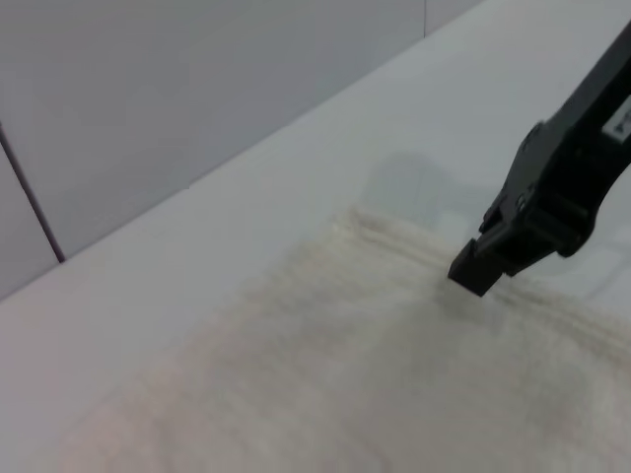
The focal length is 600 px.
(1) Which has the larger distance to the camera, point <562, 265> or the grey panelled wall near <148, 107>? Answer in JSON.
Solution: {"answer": "grey panelled wall near <148, 107>"}
